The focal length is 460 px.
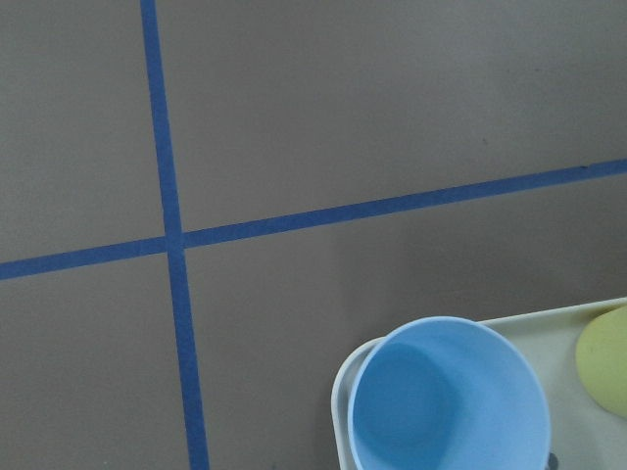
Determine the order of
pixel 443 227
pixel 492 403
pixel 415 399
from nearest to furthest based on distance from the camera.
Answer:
pixel 492 403, pixel 415 399, pixel 443 227

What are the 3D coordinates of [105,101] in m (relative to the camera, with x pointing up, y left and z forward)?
(0.088, 0.135, 0.294)

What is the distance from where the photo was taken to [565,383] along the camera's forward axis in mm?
259

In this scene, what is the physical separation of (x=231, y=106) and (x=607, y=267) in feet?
0.843

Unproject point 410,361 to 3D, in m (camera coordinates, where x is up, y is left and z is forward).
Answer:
(-0.069, -0.054, 0.254)

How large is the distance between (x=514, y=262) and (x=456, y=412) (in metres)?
0.098

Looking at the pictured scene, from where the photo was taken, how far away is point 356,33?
1.040ft

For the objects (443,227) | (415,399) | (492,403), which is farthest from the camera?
(443,227)

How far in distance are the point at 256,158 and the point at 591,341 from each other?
21.9 cm

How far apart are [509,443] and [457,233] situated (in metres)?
0.126

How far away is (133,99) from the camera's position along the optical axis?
29.5 centimetres

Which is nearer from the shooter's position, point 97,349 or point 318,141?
point 97,349

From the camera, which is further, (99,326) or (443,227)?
(443,227)

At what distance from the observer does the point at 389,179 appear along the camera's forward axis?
0.945ft

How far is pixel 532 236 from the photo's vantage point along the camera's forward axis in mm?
282

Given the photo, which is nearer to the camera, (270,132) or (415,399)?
(415,399)

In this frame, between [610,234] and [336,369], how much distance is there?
0.192m

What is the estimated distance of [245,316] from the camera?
26.1 cm

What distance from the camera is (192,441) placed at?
242 millimetres

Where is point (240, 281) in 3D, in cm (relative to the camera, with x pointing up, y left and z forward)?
(-2.6, 4.3, 26.7)

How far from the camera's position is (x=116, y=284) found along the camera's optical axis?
0.861 feet

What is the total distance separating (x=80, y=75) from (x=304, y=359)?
0.233 metres

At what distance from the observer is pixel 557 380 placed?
259 millimetres
